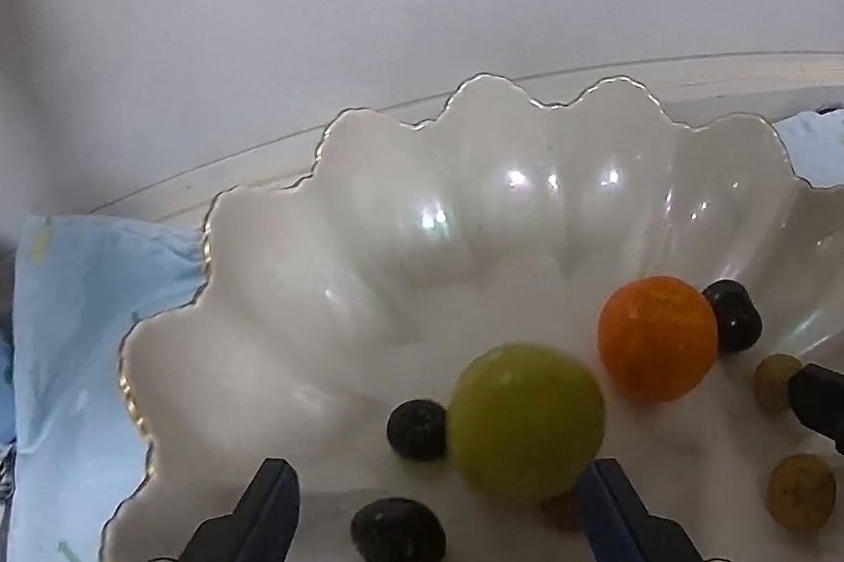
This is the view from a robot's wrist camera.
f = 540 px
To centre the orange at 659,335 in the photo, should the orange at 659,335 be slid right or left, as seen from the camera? left
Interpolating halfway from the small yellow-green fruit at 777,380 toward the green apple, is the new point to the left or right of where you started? left
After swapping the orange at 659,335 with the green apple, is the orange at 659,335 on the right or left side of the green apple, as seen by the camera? left
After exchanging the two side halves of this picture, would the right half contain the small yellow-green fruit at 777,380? no
